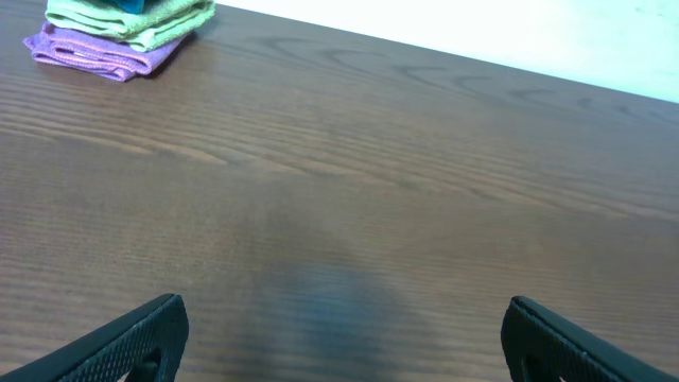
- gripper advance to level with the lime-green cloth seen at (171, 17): 36.1 centimeters
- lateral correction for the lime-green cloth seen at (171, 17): left
